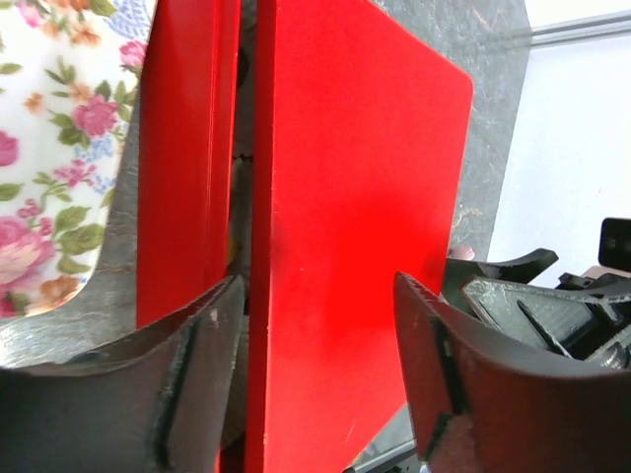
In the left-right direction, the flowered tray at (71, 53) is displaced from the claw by 9.5 cm left.
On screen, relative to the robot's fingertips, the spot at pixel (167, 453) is lower.
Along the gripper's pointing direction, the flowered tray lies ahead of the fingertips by 6.8 cm.
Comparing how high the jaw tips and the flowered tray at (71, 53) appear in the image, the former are lower.
